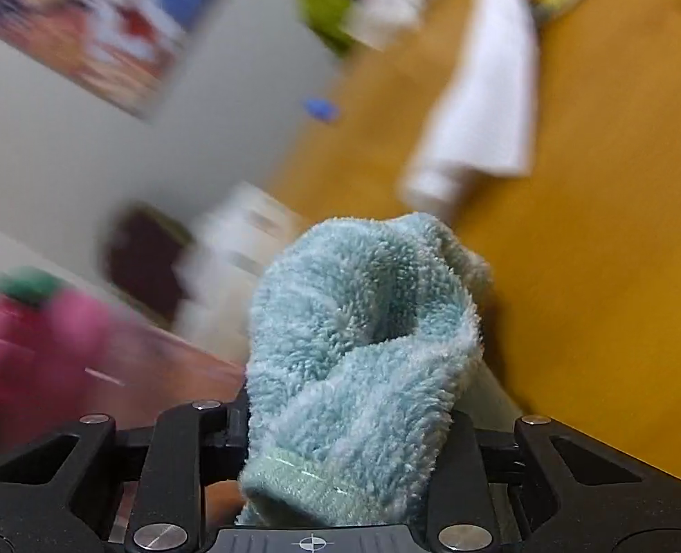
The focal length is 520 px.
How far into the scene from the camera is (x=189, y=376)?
0.583ft

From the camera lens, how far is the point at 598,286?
0.160m

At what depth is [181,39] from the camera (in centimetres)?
140.8

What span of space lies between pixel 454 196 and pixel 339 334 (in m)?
0.188

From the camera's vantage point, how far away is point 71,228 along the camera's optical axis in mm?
1714

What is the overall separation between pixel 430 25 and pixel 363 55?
7.91 inches

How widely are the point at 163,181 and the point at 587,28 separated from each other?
1.615 m

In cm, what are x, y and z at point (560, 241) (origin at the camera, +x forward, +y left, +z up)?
(18.7, -8.5, 1.3)

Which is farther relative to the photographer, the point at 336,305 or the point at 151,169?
the point at 151,169

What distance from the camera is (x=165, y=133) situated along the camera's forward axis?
5.141ft

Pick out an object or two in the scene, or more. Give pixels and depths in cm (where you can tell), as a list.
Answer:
- light blue towel [363,346]
- white cloth [486,104]: 25.6 cm

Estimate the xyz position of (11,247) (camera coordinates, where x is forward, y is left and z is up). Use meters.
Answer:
(1.661, 1.234, 0.109)

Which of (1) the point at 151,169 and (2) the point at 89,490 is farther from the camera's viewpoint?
(1) the point at 151,169

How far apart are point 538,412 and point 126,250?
1.720 metres

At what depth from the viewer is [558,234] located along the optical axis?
19.0cm

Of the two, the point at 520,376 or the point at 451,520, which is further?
the point at 520,376

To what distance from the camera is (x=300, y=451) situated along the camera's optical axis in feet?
0.249

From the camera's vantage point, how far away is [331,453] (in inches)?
2.94
